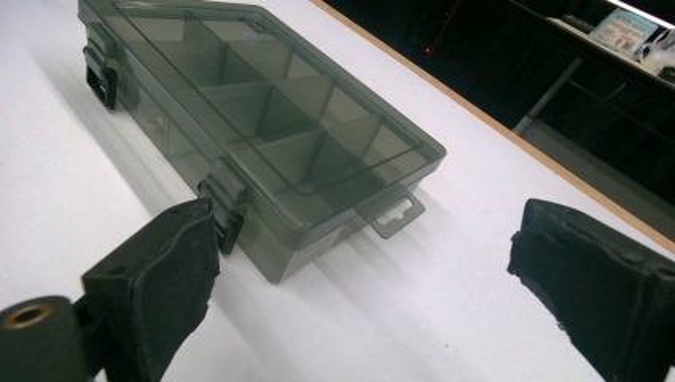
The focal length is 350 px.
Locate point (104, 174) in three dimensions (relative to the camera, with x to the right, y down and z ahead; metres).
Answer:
(-0.115, -0.008, 0.171)

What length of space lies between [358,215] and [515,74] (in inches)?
67.84

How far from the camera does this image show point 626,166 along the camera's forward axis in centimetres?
157.0

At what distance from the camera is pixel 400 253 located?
208mm

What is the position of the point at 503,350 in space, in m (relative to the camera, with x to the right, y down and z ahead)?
(0.090, 0.086, 0.185)

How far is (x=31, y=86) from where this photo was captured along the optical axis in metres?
0.19

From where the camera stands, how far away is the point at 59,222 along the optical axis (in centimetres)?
14.6

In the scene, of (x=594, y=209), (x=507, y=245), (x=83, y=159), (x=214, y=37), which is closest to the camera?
(x=83, y=159)

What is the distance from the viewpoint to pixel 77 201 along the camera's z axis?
0.510 feet

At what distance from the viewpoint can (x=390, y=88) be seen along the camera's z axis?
1.276 ft

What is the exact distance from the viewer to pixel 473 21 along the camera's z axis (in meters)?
1.78

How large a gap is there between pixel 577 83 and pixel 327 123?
5.382 feet

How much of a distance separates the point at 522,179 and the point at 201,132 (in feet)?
1.04

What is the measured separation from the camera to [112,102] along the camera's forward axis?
0.20 m

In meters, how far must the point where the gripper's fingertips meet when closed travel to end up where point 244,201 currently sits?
0.06

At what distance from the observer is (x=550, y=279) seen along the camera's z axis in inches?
3.19

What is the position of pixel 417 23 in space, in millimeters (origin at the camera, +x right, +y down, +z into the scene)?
(393, -813, 1666)

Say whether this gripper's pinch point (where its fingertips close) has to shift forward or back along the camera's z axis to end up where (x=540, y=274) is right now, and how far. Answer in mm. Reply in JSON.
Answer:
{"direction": "back", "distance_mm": 28}

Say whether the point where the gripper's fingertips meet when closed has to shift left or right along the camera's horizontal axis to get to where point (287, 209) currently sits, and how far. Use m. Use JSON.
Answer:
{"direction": "left", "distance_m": 0.028}

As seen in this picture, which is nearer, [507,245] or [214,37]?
[214,37]

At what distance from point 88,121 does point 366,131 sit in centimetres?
16.2

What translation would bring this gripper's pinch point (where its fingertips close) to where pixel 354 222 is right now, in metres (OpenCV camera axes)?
(0.000, 0.009, 0.063)

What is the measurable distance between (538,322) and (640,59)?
1291mm

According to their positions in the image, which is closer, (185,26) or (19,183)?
(19,183)

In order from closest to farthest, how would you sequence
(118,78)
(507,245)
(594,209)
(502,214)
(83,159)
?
(83,159)
(118,78)
(507,245)
(502,214)
(594,209)

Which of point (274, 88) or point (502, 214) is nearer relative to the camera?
point (274, 88)

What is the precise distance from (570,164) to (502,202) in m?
1.54
